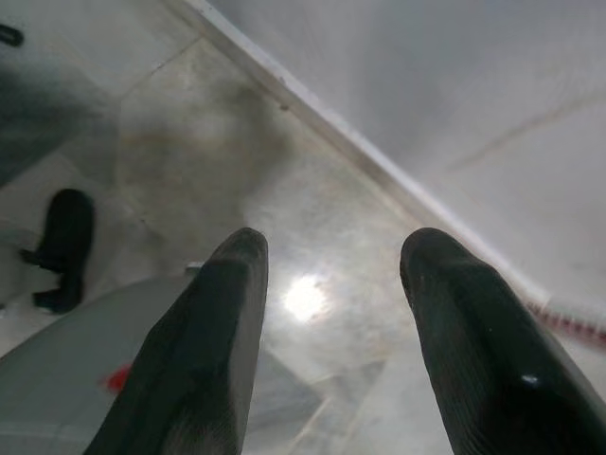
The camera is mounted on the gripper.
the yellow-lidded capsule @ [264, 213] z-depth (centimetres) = yellow-lidded capsule not visible
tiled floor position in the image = [190, 133]
